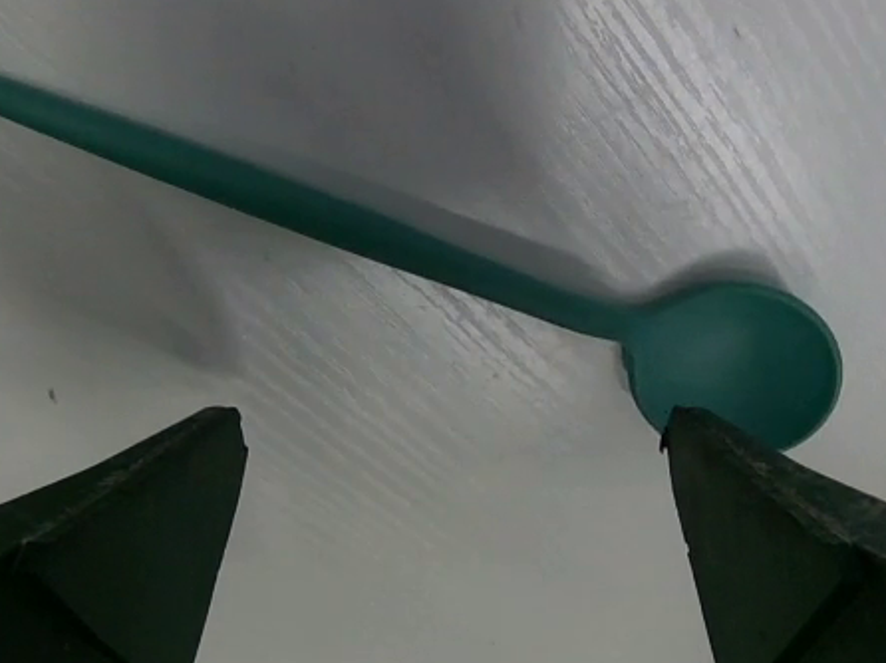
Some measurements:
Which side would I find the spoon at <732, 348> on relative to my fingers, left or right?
right
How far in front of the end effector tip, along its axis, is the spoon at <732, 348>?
22 mm
